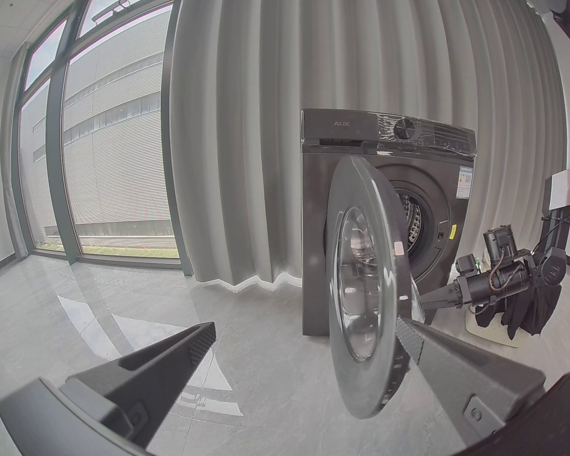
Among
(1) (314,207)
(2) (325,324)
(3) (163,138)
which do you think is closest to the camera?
(1) (314,207)

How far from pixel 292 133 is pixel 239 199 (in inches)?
16.40

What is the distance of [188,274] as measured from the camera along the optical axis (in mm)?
1216

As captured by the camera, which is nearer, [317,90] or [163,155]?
[317,90]

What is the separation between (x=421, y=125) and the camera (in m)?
0.443

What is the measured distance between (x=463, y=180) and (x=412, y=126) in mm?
267

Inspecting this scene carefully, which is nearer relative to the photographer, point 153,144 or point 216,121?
point 216,121

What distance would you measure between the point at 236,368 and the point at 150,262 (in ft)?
3.809

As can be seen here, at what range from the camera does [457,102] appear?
729mm

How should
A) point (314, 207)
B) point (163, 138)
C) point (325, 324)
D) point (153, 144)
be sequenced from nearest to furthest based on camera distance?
point (314, 207), point (325, 324), point (163, 138), point (153, 144)

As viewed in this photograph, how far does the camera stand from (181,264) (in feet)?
3.943

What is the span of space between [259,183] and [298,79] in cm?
53.0

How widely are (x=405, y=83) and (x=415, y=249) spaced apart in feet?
2.845

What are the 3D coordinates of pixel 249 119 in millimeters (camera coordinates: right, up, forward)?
(-177, 515, 840)

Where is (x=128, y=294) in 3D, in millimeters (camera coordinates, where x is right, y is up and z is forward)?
(-1024, -424, 1028)

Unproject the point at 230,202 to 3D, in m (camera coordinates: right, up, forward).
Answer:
(-0.278, 0.127, 0.960)

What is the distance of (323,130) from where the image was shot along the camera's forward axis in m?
0.480

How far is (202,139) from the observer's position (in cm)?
87.9

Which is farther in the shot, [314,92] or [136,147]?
[136,147]

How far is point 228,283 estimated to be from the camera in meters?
1.111

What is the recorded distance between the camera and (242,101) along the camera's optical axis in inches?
32.31

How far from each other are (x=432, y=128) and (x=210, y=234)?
3.624 ft

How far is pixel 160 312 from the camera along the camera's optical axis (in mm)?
901
